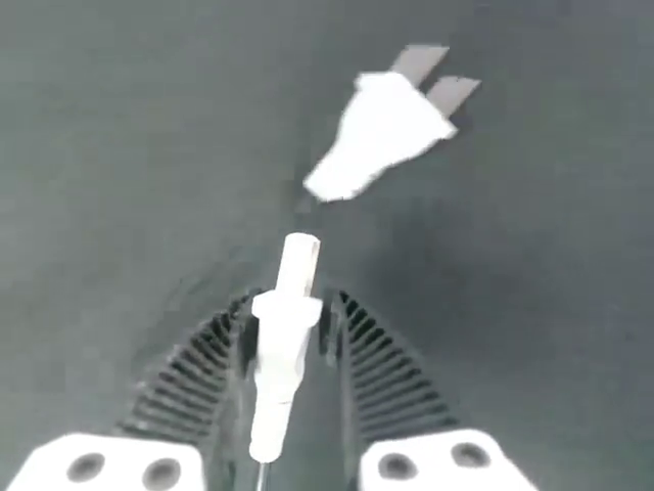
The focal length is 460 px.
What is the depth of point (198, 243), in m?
0.147
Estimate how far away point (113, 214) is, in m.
0.145
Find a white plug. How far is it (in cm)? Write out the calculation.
Location: (391, 123)
Edges: (358, 78), (407, 159)
Size in pixels = √((407 - 358)² + (159 - 78)²) = 95 px
Actual size ≈ 2.9 cm
Distance = focal length · actual size / size in pixels = 460 · 2.9 / 95 = 14.0 cm
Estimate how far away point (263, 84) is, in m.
0.138
